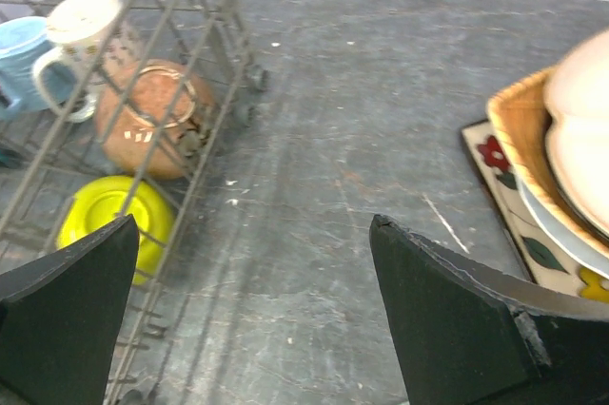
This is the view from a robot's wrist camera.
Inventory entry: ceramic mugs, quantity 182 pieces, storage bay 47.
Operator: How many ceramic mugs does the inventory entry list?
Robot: 182 pieces
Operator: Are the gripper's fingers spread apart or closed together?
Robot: Spread apart
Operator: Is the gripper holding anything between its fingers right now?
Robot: No, nothing
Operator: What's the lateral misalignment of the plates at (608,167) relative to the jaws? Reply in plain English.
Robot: It comes to 24.8 centimetres to the right.
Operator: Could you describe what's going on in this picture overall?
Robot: Two dark gripper fingers reach over a worn, speckled grey surface. On the left is a wire rack holding a blue mug, a pale mug, a brown rounded vessel and a bright yellow-green item. On the right, some stacked dishware, including a tan piece with a ribbed rim, sits by a flat piece decorated with flowers and leaves.
